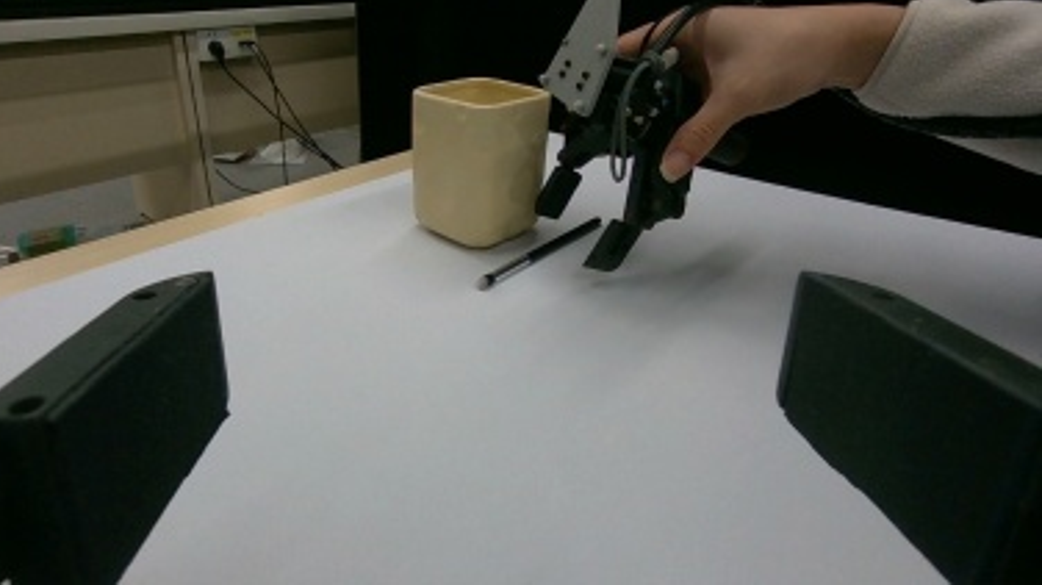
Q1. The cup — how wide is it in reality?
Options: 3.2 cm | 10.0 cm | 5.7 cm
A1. 10.0 cm

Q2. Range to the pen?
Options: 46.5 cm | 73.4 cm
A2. 46.5 cm

